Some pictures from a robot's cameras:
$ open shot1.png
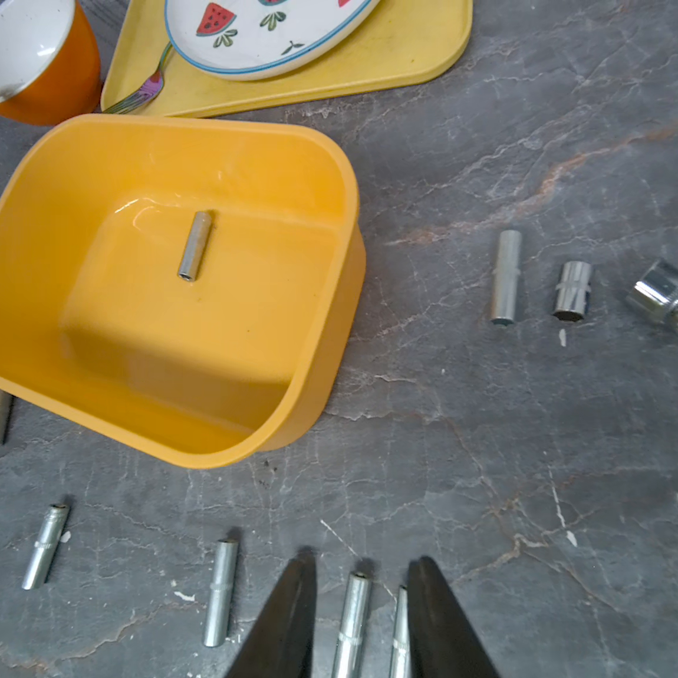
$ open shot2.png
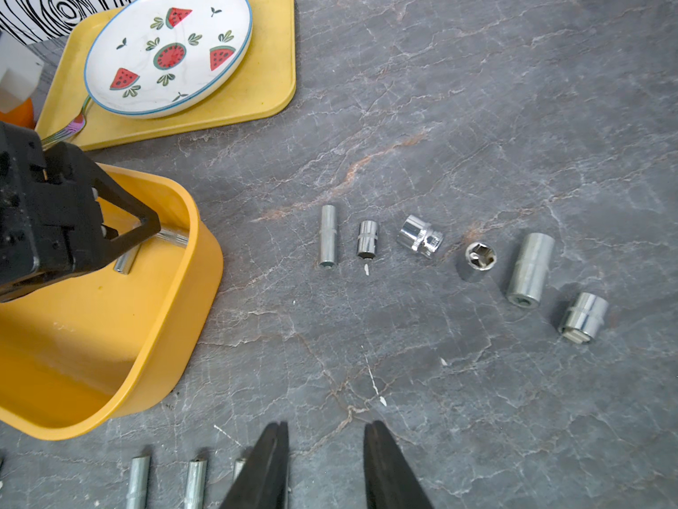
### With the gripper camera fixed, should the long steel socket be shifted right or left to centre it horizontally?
Left.

